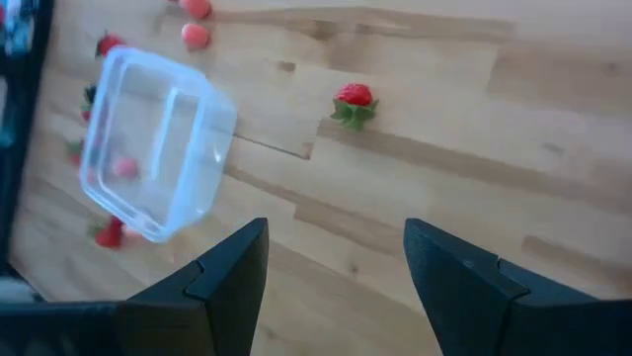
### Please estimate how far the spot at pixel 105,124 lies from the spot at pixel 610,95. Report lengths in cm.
about 49.6 centimetres

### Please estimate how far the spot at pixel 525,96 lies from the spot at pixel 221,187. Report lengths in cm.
about 29.0 centimetres

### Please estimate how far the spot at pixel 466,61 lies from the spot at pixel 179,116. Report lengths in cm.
about 31.8 centimetres

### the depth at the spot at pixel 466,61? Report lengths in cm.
about 24.3 centimetres

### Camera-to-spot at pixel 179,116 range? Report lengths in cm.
about 39.1 centimetres

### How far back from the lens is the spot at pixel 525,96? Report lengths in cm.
about 22.4 centimetres

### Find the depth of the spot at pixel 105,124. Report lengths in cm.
about 40.1 centimetres

